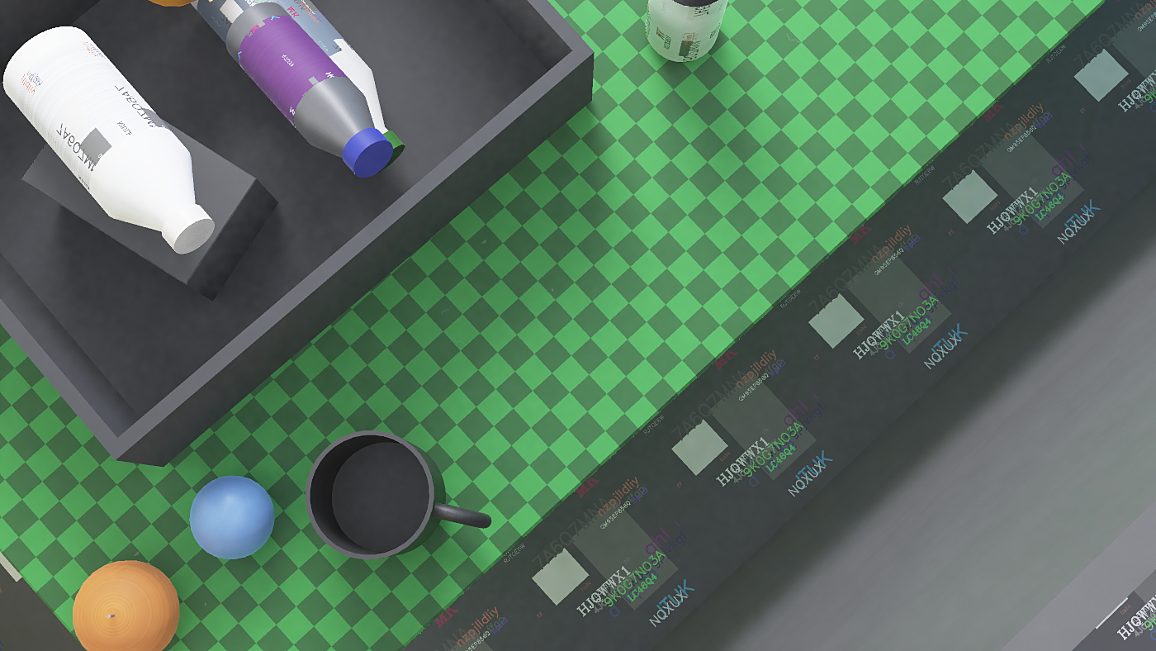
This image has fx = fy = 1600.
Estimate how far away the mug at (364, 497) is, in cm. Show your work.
Real size ≈ 8.9 cm
Edges: (308, 515), (440, 473)
Apparent size = √((440 - 308)² + (515 - 473)²) = 139 px
Depth = focal length · real size / apparent size = 1600 · 8.9 / 139 = 102.4 cm
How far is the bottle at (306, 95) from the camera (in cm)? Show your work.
Real size ≈ 4.6 cm
Edges: (285, 115), (338, 67)
Apparent size = √((338 - 285)² + (115 - 67)²) = 72 px
Depth = focal length · real size / apparent size = 1600 · 4.6 / 72 = 102.2 cm
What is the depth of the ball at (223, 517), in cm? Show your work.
Real size ≈ 5.5 cm
Edges: (190, 517), (274, 517)
Apparent size = 274 - 190 = 84 px
Depth = focal length · real size / apparent size = 1600 · 5.5 / 84 = 104.8 cm
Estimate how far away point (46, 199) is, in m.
1.144
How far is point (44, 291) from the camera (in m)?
1.136
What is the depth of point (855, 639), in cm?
91.1
